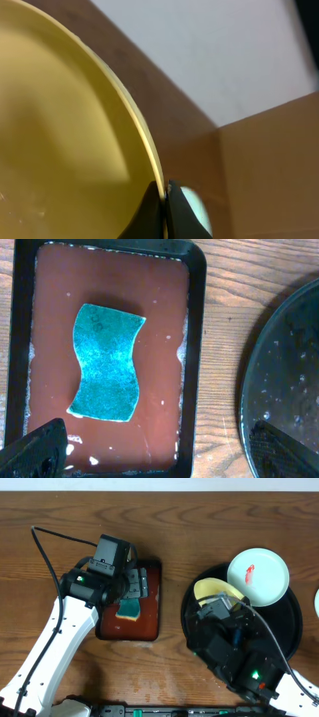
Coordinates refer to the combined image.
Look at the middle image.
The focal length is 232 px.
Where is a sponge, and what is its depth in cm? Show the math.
Location: (105, 364)
Opposite edges: (101, 419), (111, 308)
Size in the image = √((111 - 101)² + (419 - 308)²) = 111 px
Physical size ≈ 11.6 cm
Distance = focal length · physical size / size in the image = 232 · 11.6 / 111 = 24.2 cm
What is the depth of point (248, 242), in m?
0.30
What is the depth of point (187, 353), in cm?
28.0
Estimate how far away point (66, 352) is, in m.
0.25
